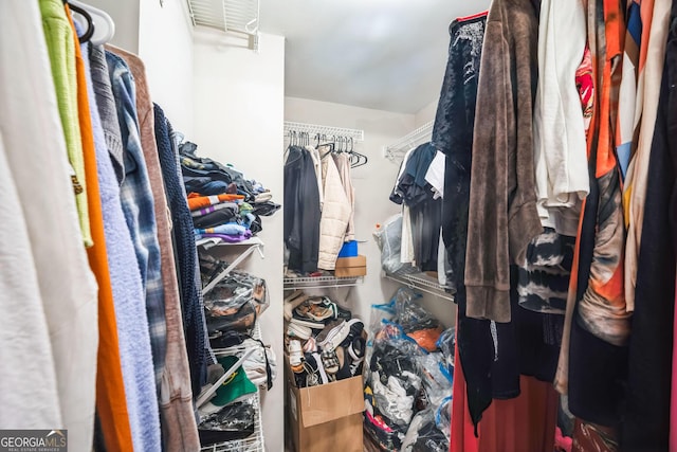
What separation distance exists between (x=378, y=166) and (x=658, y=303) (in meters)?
1.84

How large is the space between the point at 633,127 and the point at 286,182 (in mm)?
1436

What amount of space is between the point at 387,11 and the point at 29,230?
1455 mm

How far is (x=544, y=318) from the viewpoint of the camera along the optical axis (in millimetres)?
690

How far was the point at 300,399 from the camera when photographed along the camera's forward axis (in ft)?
4.55

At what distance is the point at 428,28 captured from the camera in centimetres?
128

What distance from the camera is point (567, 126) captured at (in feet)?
1.53

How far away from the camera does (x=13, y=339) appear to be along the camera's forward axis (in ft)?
0.66

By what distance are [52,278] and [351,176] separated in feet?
6.19

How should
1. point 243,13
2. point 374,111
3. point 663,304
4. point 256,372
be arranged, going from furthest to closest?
point 374,111 > point 243,13 > point 256,372 > point 663,304

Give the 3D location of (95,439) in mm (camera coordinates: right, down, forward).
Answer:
(-292, 257, 310)

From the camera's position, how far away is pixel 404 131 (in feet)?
7.23

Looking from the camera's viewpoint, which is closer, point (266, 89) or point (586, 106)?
point (586, 106)

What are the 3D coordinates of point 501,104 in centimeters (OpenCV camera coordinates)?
(33, -24, 52)

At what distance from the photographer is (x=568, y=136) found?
1.51 feet

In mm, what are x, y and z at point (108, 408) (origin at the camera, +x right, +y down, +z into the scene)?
(-261, 207, 292)

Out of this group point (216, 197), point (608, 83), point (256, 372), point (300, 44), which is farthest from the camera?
point (300, 44)

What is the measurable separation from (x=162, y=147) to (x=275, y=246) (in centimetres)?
85

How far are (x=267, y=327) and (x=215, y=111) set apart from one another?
3.71ft

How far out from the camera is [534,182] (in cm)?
49

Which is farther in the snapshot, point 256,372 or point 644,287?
point 256,372

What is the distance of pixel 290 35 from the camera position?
134 centimetres

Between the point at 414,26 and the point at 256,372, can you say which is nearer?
the point at 256,372
